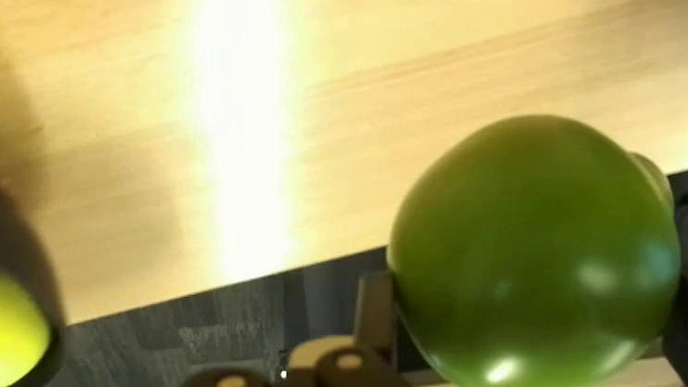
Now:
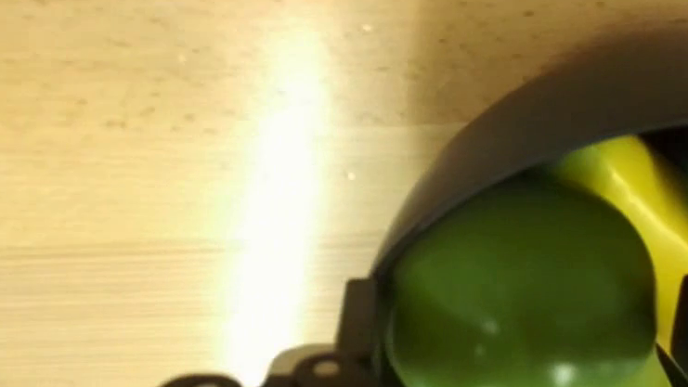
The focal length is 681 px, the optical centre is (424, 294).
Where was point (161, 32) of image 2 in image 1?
out of view
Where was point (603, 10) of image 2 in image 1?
out of view
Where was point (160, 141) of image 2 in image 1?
[356, 3]
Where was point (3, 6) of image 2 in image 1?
out of view
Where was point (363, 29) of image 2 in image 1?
out of view
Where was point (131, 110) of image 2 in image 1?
out of view
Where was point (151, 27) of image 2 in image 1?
out of view
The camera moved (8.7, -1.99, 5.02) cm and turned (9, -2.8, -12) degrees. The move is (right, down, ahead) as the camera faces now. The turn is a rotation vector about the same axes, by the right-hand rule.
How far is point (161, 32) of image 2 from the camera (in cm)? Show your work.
Match in image 1: out of view, so can't triangulate
Depth by eye ≈ 18.4 cm
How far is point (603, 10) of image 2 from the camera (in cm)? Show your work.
Match in image 1: out of view, so can't triangulate
Depth by eye ≈ 17.6 cm
